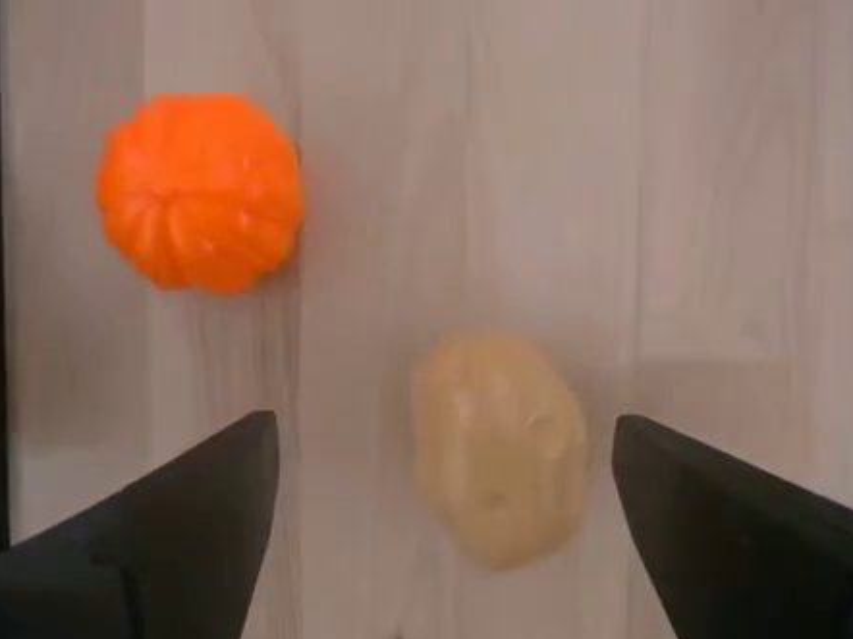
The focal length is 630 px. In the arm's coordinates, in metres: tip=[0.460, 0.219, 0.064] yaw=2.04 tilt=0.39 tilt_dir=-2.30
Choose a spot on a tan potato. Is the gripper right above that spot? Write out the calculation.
Tan potato: at (500, 444)
Spot straight below the gripper: (466, 420)
Gap right in the picture ≈ 0.008 m
Gap up in the picture ≈ -0.005 m
Picture right, in the arm's axes = (cos(yaw), sin(yaw)) = (cos(2.04), sin(2.04)) = (-0.452, 0.892)
Picture up, in the arm's axes = (-sin(yaw), cos(yaw)) = (-0.892, -0.452)
Move = gap right × picture right + gap up × picture up = 0.008 × (-0.452, 0.892) + (-0.005) × (-0.892, -0.452) = (0.001, 0.009) m
New position = tip + move = (0.460, 0.219) + (0.001, 0.009) = (0.461, 0.228) m
Length of the move = √(0.001² + 0.009²) = 0.009 m
Lined up (within 0.02 m)? 0.009 < 0.02, so yes
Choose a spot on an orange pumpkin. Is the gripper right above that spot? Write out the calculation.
Orange pumpkin: at (199, 190)
Spot straight below the gripper: (466, 420)
Gap right in the picture ≈ -0.063 m
Gap up in the picture ≈ 0.055 m
Picture right, in the arm's axes = (cos(yaw), sin(yaw)) = (cos(2.04), sin(2.04)) = (-0.452, 0.892)
Picture up, in the arm's axes = (-sin(yaw), cos(yaw)) = (-0.892, -0.452)
Move = gap right × picture right + gap up × picture up = -0.063 × (-0.452, 0.892) + 0.055 × (-0.892, -0.452) = (-0.021, -0.081) m
New position = tip + move = (0.460, 0.219) + (-0.021, -0.081) = (0.439, 0.138) m
Length of the move = √((-0.021)² + (-0.081)²) = 0.084 m
Lined up (within 0.02 m)? 0.084 ≥ 0.02, so no
